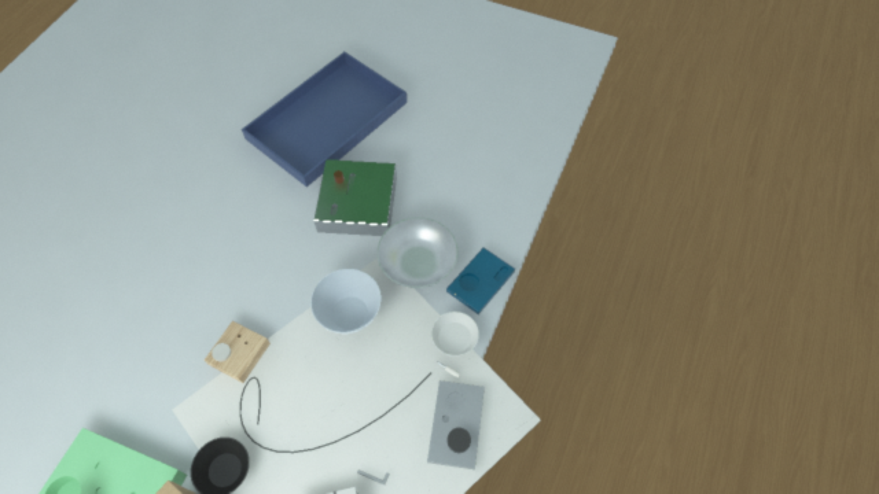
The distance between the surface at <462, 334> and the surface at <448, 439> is 18.0 centimetres.
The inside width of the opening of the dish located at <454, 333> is 7.5 centimetres.
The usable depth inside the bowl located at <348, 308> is 5.2 centimetres.
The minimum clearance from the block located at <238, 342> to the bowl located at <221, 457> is 9.2 centimetres.
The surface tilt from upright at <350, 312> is 90 deg.
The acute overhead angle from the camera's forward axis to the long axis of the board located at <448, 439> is 9 deg.
